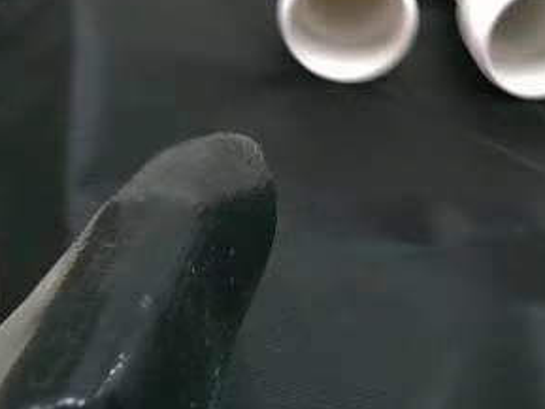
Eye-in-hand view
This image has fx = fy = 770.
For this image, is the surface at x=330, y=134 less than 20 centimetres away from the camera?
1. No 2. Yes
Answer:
1
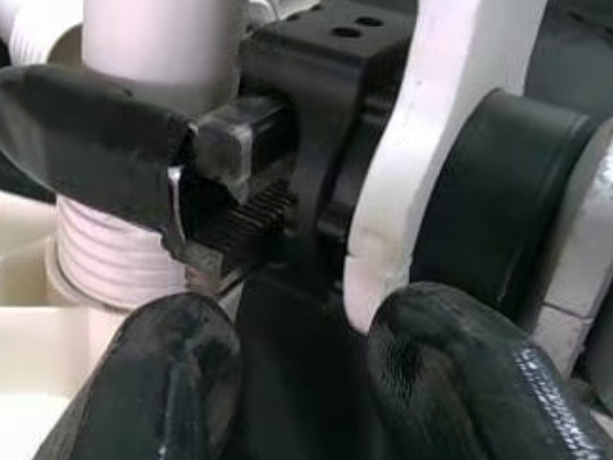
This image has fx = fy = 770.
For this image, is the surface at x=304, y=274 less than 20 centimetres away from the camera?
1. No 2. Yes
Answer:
2
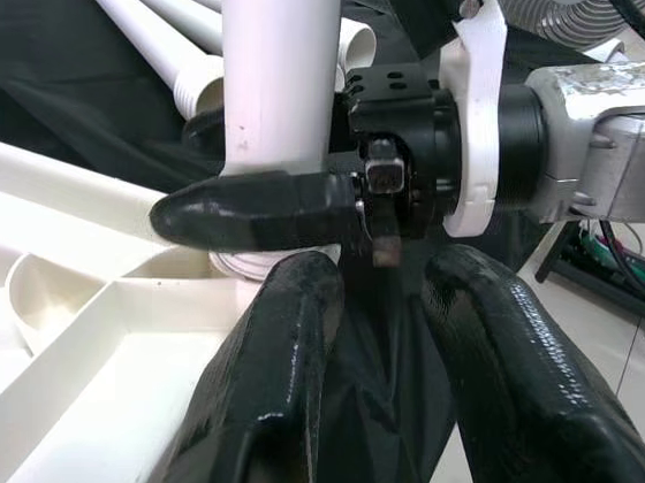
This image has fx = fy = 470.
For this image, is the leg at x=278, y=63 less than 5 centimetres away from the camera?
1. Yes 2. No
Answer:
2
